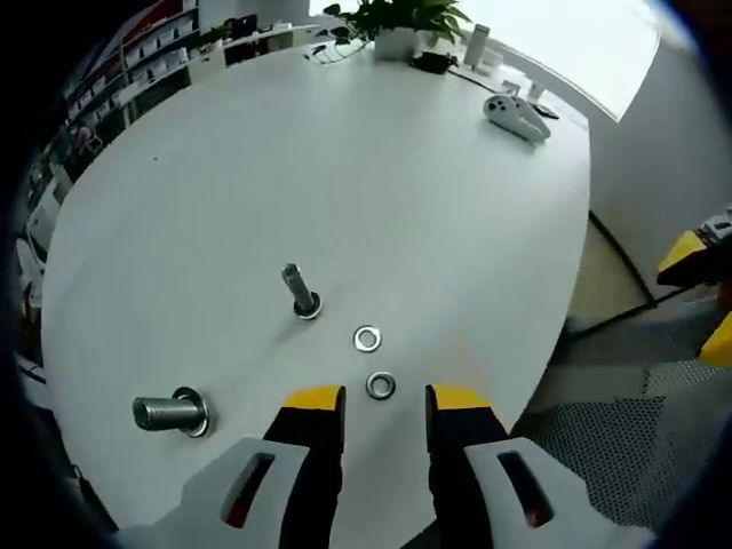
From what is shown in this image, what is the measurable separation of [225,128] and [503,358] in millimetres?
477

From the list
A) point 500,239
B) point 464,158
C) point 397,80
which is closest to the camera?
point 500,239

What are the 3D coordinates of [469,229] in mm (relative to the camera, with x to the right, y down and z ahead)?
(86, -49, 221)

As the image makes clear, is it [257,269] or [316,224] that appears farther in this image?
[316,224]

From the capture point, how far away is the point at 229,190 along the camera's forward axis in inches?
8.43

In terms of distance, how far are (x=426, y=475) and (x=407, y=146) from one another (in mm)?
337

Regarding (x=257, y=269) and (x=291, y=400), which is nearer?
(x=291, y=400)

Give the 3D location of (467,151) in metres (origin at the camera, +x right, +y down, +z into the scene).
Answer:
(0.119, -0.178, 0.288)

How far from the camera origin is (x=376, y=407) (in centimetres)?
14.6

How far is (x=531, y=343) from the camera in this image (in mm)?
176

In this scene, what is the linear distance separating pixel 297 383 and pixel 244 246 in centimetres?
12.5

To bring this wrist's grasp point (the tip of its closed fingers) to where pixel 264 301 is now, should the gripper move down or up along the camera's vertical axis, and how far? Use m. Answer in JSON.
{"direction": "up", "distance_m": 0.034}

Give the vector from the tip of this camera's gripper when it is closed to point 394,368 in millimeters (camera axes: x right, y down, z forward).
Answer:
(11, 11, 35)

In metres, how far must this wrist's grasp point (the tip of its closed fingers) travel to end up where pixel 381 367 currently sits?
0.036

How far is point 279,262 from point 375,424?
0.467 ft

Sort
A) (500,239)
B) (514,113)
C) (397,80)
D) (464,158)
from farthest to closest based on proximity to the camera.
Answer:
1. (397,80)
2. (514,113)
3. (464,158)
4. (500,239)

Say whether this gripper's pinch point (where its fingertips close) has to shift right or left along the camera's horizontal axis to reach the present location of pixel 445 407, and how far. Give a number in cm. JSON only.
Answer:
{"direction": "right", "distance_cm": 2.7}

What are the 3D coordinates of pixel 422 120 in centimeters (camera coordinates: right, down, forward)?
(6.4, -24.8, 31.4)

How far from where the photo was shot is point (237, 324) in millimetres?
158

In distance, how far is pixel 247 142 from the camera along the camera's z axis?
0.839 ft

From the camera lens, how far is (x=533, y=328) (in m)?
0.182

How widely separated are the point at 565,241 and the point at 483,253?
0.142 m

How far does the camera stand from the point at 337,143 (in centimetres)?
26.2

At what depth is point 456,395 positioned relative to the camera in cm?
8.8

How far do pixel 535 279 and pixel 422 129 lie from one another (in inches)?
10.02

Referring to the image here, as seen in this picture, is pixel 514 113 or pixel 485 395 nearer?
pixel 485 395

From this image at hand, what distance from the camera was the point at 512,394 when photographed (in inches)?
6.13
